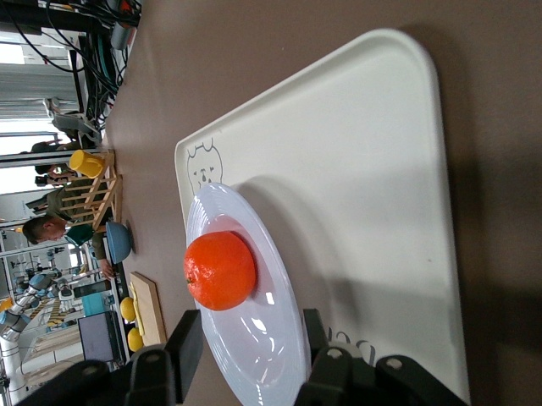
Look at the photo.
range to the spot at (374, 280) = 19.8 cm
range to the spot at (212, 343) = 40.4 cm
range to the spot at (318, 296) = 24.8 cm
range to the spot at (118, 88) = 78.8 cm
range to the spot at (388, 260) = 18.7 cm
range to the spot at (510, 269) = 13.7 cm
